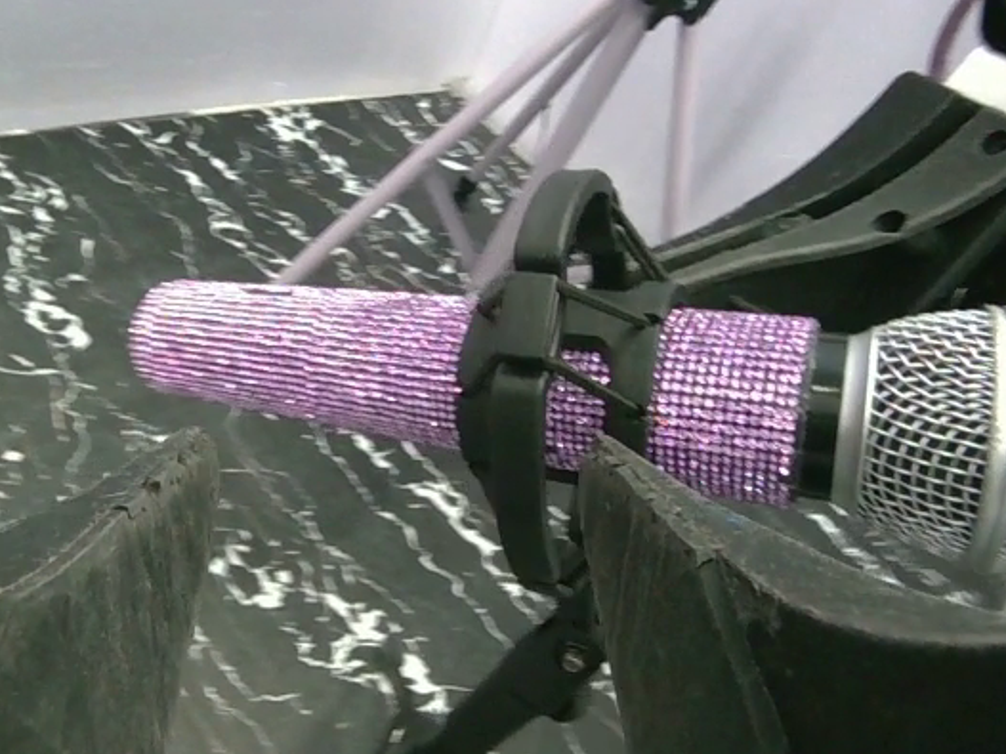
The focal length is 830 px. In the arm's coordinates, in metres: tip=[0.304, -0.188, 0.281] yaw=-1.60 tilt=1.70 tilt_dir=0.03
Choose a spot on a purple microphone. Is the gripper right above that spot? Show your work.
Purple microphone: pixel (999, 449)
Going straight down, the gripper lands: below the picture
Gap right in the picture ≈ 0.101 m
Gap up in the picture ≈ 0.000 m
Picture right, in the arm's axes = (cos(yaw), sin(yaw)) = (cos(-1.60), sin(-1.60)) = (-0.029, -1.000)
Picture up, in the arm's axes = (-sin(yaw), cos(yaw)) = (1.000, -0.029)
Move = gap right · picture right + gap up · picture up = 0.101 · (-0.029, -1.000) + 0.000 · (1.000, -0.029) = (-0.003, -0.101) m
New position = tip + move = (0.304, -0.188) + (-0.003, -0.101) = (0.301, -0.289) m
Length of the move = √((-0.003)² + (-0.101)²) = 0.101 m
Lined up (within 0.02 m)? 0.101 ≥ 0.02, so no
